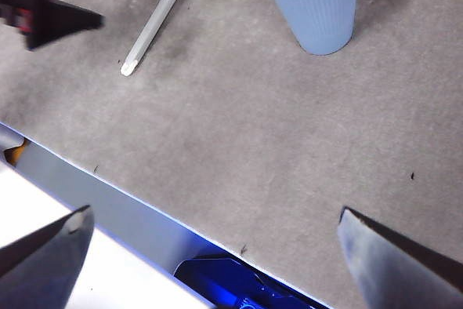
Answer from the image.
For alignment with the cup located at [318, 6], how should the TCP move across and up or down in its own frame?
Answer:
84 millimetres right; 74 millimetres up
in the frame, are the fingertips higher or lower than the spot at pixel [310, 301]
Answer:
higher
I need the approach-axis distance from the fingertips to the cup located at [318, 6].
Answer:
around 203 millimetres
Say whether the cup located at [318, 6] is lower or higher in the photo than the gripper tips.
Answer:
higher
